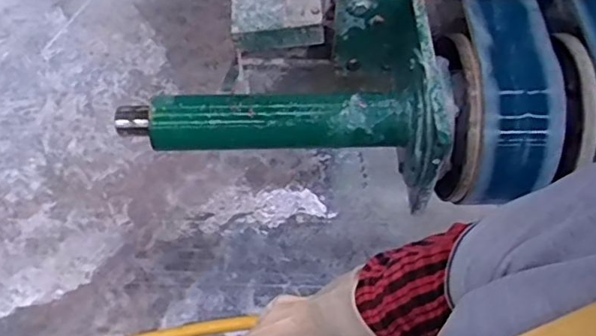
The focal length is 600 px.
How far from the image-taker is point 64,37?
1.842 meters

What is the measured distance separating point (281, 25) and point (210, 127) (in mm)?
538

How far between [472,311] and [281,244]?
124.2 cm

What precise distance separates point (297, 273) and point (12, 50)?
1099mm

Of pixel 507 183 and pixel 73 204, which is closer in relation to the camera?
pixel 507 183

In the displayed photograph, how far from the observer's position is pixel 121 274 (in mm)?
1456

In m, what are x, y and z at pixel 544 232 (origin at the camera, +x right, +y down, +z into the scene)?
(0.116, 0.030, 0.282)

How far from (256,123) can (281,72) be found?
1.938 feet

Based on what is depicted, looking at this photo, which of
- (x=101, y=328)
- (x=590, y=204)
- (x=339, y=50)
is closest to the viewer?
(x=590, y=204)

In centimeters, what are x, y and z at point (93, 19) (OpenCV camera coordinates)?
(-64.0, -46.5, 188.9)

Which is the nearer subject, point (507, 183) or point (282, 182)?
point (507, 183)

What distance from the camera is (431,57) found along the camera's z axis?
89.7 cm

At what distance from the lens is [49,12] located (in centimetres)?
188.8

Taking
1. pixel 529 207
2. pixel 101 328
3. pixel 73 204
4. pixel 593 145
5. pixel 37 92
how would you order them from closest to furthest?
1. pixel 529 207
2. pixel 593 145
3. pixel 101 328
4. pixel 73 204
5. pixel 37 92

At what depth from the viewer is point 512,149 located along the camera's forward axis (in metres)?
0.899

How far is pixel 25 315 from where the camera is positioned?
1.409m

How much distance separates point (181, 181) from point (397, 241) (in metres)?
0.588

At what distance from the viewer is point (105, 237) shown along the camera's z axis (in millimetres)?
1506

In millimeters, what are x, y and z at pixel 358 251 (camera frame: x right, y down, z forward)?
(153, 211, 1522)

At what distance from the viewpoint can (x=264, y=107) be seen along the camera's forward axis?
94.1 centimetres

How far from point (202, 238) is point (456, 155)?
81.1cm

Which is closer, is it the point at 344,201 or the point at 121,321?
the point at 121,321

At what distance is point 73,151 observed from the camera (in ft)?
5.350
